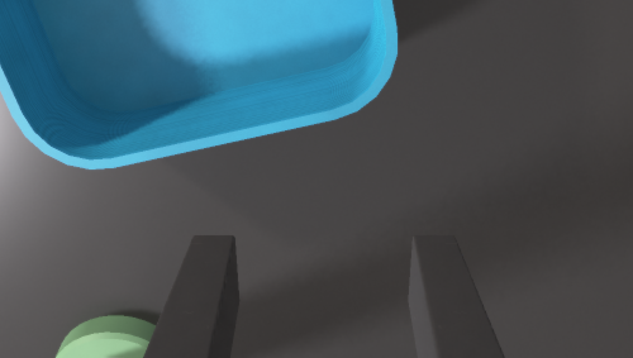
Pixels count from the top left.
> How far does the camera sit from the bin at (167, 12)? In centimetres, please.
40.1
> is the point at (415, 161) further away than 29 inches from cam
no
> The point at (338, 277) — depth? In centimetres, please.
48.8
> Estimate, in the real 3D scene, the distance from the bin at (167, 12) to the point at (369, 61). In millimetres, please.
116
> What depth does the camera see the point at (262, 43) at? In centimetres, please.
41.0
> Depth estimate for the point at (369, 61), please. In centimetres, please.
38.0
